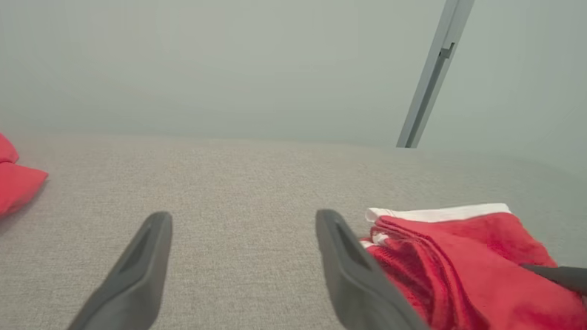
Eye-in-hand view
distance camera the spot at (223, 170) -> 15.5 inches.
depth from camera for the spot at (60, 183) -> 12.3 inches.
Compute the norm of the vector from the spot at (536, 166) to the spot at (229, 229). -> 22.1 inches.
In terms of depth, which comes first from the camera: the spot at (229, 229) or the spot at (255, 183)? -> The spot at (229, 229).
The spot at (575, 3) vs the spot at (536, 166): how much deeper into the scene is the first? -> 10.4 inches.
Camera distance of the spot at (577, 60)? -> 38.6 inches.
